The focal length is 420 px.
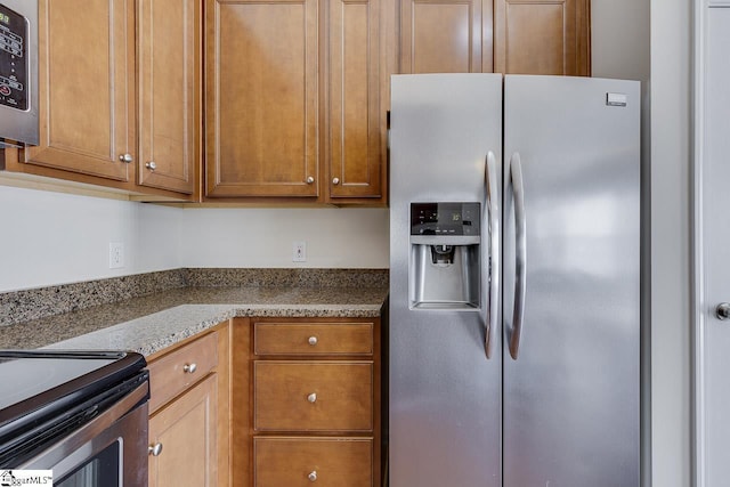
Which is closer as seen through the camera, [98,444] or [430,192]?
[98,444]

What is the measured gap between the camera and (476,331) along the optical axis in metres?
1.42

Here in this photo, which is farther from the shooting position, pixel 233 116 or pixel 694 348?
pixel 233 116

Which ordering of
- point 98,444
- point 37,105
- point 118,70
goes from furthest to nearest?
point 118,70 > point 37,105 > point 98,444

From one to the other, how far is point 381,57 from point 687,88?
3.82 feet

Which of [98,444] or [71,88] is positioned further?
[71,88]

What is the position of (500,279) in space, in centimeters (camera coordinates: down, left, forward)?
(12, -45, 140)

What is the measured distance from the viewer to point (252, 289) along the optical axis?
2109 mm

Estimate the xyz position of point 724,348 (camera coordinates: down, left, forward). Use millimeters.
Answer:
(358, -1228, 1422)

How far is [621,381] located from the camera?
1.44 metres

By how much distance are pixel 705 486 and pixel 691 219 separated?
923mm

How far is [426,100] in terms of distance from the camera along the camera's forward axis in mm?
1432

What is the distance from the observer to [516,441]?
1425mm

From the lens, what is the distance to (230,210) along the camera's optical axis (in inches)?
88.0

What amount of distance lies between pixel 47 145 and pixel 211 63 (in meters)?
0.99

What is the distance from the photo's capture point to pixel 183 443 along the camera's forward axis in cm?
125

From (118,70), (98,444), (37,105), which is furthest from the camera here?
(118,70)

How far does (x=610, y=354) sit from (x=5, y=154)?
1.86 metres

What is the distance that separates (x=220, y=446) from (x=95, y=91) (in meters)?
1.25

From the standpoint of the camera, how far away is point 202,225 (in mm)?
2248

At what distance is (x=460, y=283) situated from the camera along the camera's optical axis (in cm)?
151

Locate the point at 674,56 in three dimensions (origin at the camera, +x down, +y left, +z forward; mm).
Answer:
(-660, -1093, 1470)

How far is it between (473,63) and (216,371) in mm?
1650
